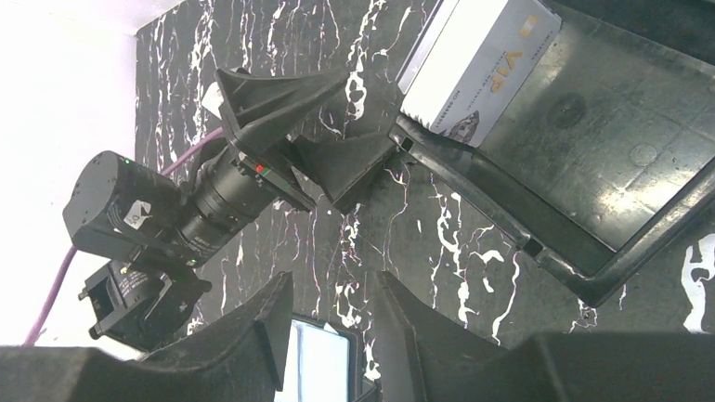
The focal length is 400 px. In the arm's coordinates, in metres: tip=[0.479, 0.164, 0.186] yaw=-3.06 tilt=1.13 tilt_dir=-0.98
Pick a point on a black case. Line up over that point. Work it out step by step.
Black case: at (593, 158)
Going straight down, the gripper lands at: (514, 261)
Gap right in the picture ≈ 0.049 m
Gap up in the picture ≈ 0.061 m
Picture right, in the arm's axes = (cos(yaw), sin(yaw)) = (cos(-3.06), sin(-3.06)) = (-0.997, -0.082)
Picture up, in the arm's axes = (-sin(yaw), cos(yaw)) = (0.082, -0.997)
Move = gap right · picture right + gap up · picture up = 0.049 · (-0.997, -0.082) + 0.061 · (0.082, -0.997) = (-0.044, -0.065) m
New position = tip + move = (0.479, 0.164) + (-0.044, -0.065) = (0.435, 0.099) m
Length of the move = √((-0.044)² + (-0.065)²) = 0.078 m
Lined up to begin with (within 0.02 m)? 0.078 ≥ 0.02, so no
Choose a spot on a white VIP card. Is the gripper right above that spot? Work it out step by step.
White VIP card: at (477, 56)
Going straight down, the gripper lands at: (514, 261)
Gap right in the picture ≈ 0.007 m (as if seen from straight overhead; perspective puts the point's pixel left of the landing spot)
Gap up in the picture ≈ 0.117 m
Picture right, in the arm's axes = (cos(yaw), sin(yaw)) = (cos(-3.06), sin(-3.06)) = (-0.997, -0.082)
Picture up, in the arm's axes = (-sin(yaw), cos(yaw)) = (0.082, -0.997)
Move = gap right · picture right + gap up · picture up = 0.007 · (-0.997, -0.082) + 0.117 · (0.082, -0.997) = (0.003, -0.117) m
New position = tip + move = (0.479, 0.164) + (0.003, -0.117) = (0.482, 0.047) m
Length of the move = √(0.003² + (-0.117)²) = 0.117 m
Lined up (within 0.02 m)? 0.117 ≥ 0.02, so no
